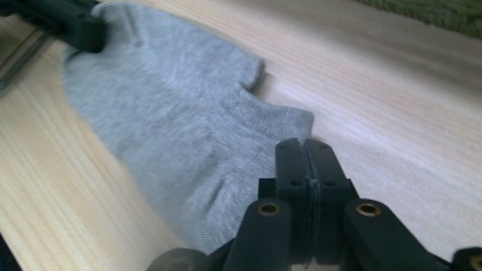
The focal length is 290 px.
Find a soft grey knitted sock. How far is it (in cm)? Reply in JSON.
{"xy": [164, 101], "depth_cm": 13.7}
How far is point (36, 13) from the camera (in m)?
0.152
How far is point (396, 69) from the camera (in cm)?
12.0
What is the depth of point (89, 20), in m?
0.154
